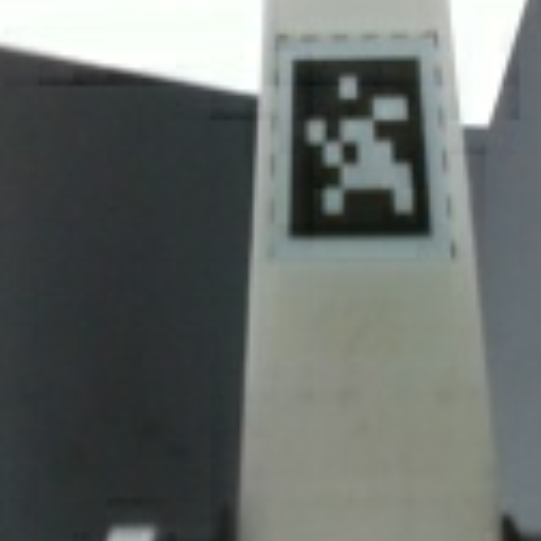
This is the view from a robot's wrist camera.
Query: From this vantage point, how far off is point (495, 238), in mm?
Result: 255 mm
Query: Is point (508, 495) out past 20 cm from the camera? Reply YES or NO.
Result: YES
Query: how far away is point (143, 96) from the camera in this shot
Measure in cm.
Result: 23 cm
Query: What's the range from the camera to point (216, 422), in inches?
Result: 12 in
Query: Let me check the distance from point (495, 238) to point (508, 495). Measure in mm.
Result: 110 mm
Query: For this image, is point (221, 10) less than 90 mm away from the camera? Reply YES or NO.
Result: NO
